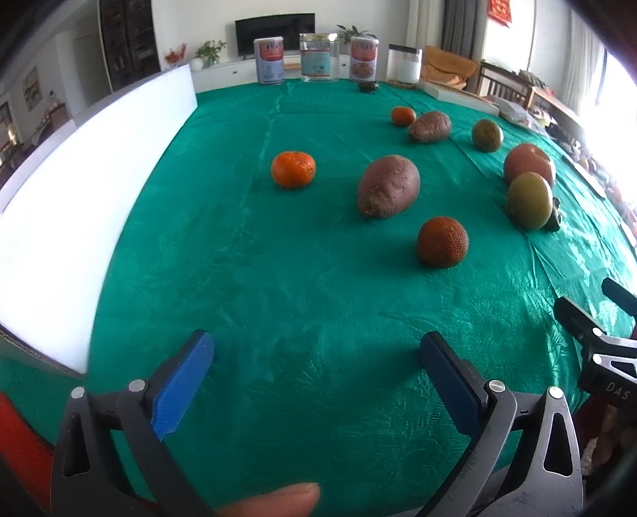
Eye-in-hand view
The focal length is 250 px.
farther from lens, the spot at (340, 261) or the spot at (233, 451) - The spot at (340, 261).
farther from lens, the spot at (492, 125) or the spot at (206, 355) - The spot at (492, 125).
farther from lens, the spot at (142, 140) or the spot at (120, 216) - The spot at (142, 140).
measured depth of the spot at (299, 84) - 435 millimeters.
true distance the spot at (233, 451) to the spot at (142, 140) - 280 millimeters.
